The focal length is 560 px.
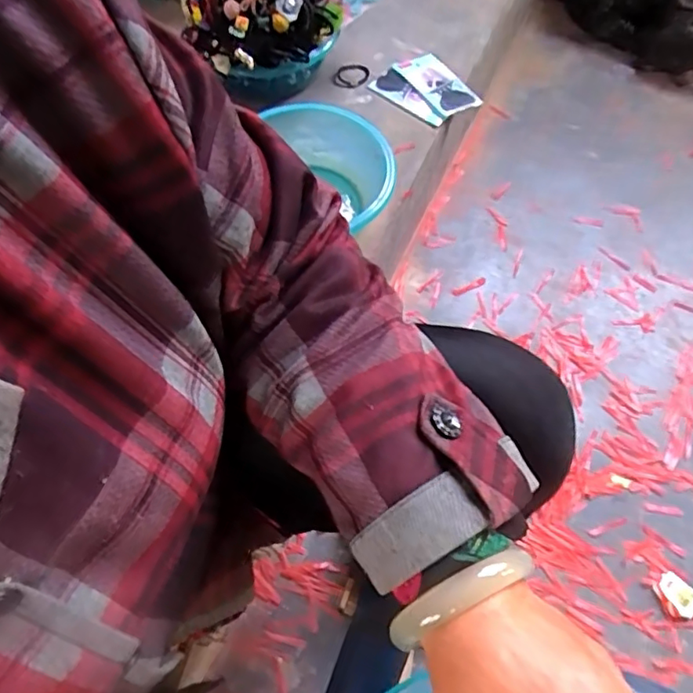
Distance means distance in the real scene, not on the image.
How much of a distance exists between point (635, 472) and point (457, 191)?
1.840ft

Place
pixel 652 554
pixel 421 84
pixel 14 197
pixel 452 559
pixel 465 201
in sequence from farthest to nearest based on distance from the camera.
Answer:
pixel 465 201
pixel 421 84
pixel 652 554
pixel 452 559
pixel 14 197

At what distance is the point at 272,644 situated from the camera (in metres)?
0.692

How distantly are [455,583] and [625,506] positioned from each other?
0.635 m

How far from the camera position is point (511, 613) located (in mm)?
236

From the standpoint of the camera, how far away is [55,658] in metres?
0.207

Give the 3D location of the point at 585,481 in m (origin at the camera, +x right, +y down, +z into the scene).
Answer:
(0.332, 0.188, 0.779)

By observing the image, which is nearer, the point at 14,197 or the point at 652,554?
the point at 14,197

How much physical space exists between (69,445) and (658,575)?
776mm

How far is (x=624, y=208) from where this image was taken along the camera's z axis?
3.357 ft

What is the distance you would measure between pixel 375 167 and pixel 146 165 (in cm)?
57.8

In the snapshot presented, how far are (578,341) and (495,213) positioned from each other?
0.904 feet

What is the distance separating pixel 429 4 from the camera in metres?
0.988

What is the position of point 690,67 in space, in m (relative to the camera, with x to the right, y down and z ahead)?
(0.685, -0.555, 1.127)

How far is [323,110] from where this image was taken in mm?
773

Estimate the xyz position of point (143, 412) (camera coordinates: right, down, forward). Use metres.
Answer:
(-0.087, 0.028, 0.238)

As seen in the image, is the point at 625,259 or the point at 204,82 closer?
the point at 204,82

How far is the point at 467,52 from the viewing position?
0.964 m

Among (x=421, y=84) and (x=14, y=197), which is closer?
(x=14, y=197)

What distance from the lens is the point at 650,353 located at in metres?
0.885

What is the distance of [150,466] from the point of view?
0.241m

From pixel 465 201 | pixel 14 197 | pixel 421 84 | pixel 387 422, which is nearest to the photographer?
pixel 14 197

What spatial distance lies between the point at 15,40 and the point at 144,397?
13.4cm
